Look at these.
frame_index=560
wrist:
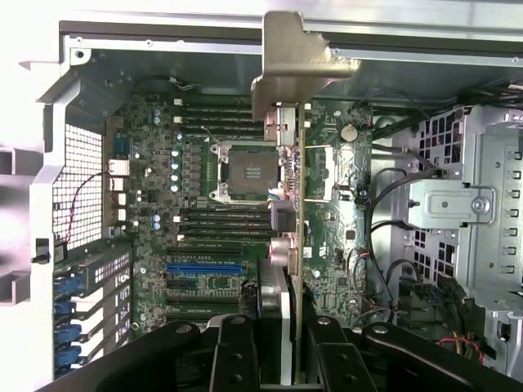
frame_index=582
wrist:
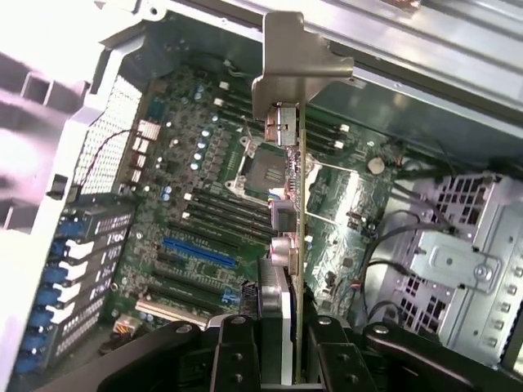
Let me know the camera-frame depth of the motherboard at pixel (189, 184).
0.385 m.
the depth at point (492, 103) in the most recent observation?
0.238 m.
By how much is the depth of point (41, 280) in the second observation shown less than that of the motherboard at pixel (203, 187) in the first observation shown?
0.145 m.
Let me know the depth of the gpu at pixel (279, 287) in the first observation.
0.126 m.
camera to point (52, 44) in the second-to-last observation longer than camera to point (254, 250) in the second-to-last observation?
No.
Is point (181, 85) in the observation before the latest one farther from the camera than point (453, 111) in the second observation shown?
Yes.
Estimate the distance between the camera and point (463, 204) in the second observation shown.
0.350 m.
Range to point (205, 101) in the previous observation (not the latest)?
0.379 m.
